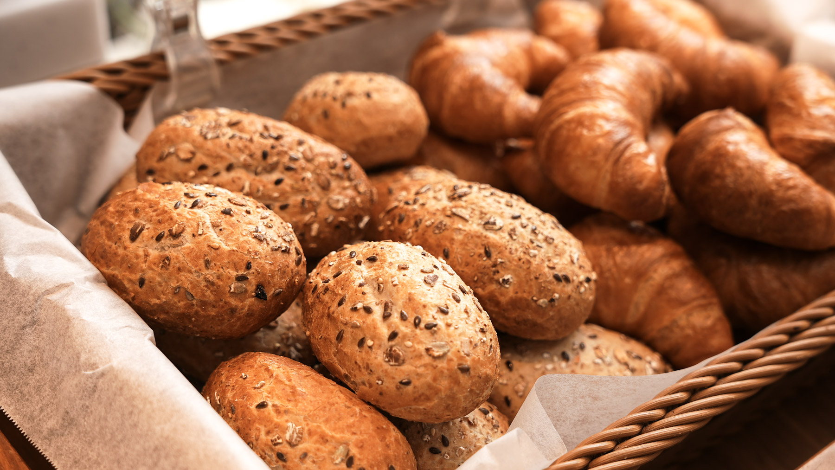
ok so the spot at (x=496, y=87) and the spot at (x=698, y=344), which one is further away from the camera in this shot
spot at (x=496, y=87)
When you look at this photo, can you tell me which of the two, the spot at (x=153, y=292) or the spot at (x=704, y=156), is positioned farther away from the camera that took it?
spot at (x=704, y=156)
Give me the depth of the croissant at (x=608, y=132). [m] Number only.
0.437
